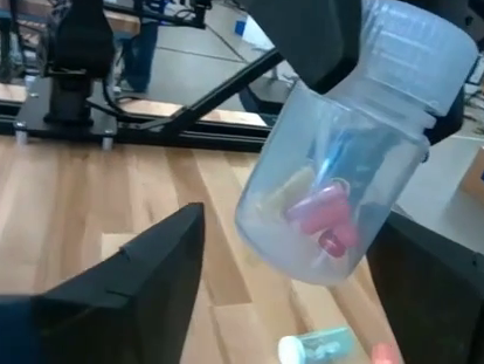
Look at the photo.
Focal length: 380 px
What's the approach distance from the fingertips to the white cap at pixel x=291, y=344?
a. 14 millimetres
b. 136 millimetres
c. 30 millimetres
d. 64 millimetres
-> b
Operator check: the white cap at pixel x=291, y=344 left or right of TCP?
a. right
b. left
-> a
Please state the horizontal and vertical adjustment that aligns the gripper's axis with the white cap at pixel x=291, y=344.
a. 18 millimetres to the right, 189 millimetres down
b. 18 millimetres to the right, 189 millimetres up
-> a
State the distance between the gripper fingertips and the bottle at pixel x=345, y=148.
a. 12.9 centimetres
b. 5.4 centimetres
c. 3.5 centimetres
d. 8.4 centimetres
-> c
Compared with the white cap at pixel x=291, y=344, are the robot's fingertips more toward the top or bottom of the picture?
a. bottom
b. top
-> b
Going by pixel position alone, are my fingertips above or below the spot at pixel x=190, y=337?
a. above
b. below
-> a
